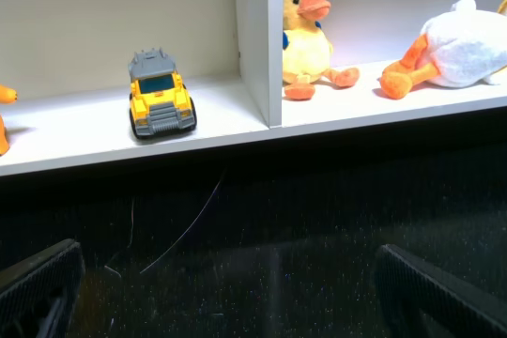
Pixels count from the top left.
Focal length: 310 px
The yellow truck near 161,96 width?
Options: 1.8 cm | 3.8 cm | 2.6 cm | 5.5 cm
5.5 cm
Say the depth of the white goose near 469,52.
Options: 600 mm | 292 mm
292 mm
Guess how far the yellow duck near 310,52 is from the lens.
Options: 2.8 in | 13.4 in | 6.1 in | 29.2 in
13.4 in
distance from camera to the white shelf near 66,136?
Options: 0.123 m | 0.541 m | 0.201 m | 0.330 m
0.330 m
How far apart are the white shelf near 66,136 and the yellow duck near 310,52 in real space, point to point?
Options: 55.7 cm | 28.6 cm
28.6 cm
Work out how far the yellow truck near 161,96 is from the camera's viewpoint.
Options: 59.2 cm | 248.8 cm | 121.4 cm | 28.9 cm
28.9 cm
